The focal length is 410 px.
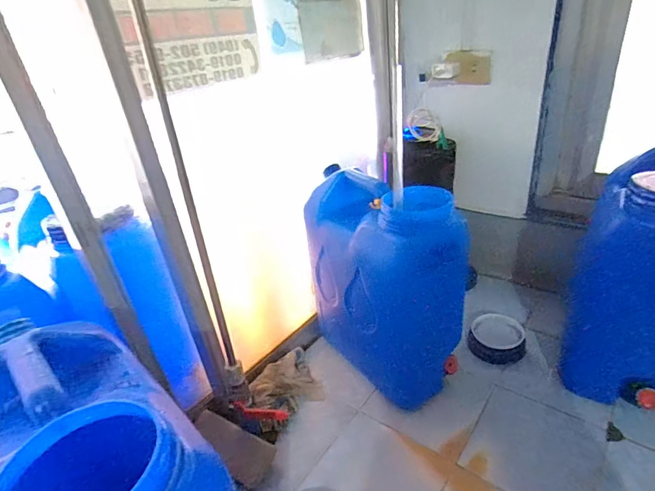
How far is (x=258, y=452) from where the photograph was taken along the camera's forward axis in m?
0.71

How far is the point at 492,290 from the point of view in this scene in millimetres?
1064

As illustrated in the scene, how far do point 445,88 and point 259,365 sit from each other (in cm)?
75.2

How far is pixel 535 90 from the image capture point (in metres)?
0.84

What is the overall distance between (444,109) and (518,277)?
0.48m

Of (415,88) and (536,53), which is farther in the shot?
(415,88)

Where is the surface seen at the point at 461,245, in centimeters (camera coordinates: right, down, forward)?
(22.3, 0.0, 66.4)

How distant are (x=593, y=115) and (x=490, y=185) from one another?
0.27m

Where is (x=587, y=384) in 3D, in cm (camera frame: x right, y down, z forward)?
(49.6, 26.5, 73.9)

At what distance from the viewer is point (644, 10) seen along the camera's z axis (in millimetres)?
1005

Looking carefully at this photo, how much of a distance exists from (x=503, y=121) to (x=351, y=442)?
76.5 centimetres

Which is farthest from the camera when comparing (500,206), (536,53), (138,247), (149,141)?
(500,206)

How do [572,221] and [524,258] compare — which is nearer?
[572,221]

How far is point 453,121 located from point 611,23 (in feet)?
1.17

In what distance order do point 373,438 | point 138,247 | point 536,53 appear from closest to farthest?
point 138,247 < point 373,438 < point 536,53

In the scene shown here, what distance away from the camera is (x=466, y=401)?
773mm

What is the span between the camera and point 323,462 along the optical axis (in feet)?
2.32

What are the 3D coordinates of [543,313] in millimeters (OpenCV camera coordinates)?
(486, 153, 880)

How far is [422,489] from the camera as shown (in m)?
0.64

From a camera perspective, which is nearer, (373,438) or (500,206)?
(373,438)

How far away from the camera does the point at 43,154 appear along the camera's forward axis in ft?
1.64

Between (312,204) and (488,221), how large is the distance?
529 millimetres

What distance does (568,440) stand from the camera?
0.68 meters
